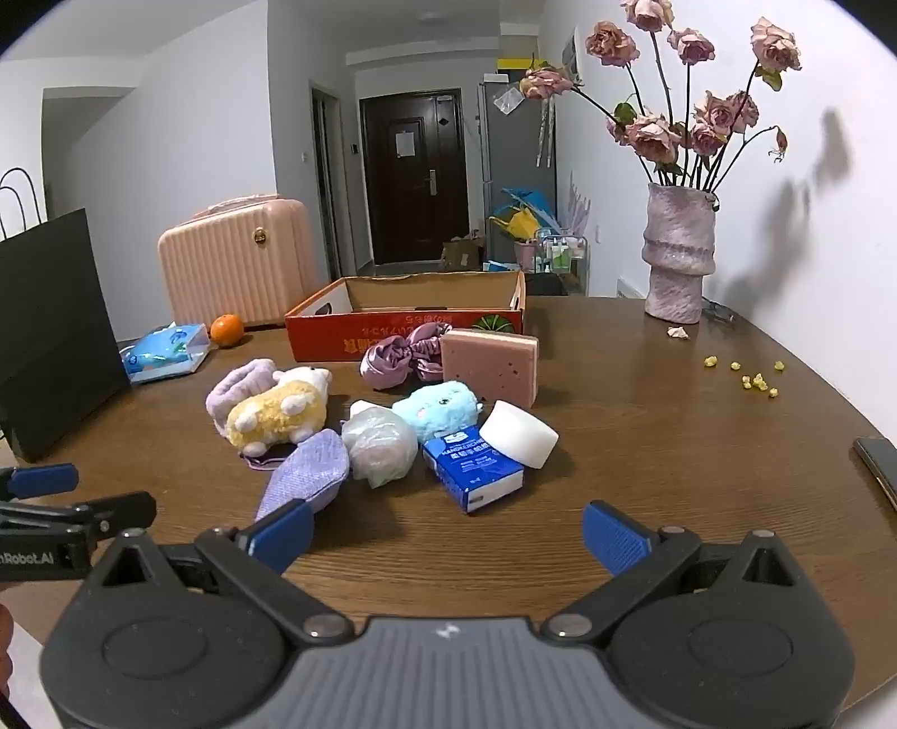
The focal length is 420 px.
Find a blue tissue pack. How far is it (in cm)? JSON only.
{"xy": [468, 466], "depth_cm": 31.8}
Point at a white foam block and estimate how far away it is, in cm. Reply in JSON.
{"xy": [512, 431], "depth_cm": 32.5}
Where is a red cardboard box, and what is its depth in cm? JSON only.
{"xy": [468, 299], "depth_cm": 72.7}
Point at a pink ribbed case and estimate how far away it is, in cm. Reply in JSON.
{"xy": [244, 257], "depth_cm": 66.1}
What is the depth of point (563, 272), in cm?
203.0
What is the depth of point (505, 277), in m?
0.696
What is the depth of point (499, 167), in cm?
276.1
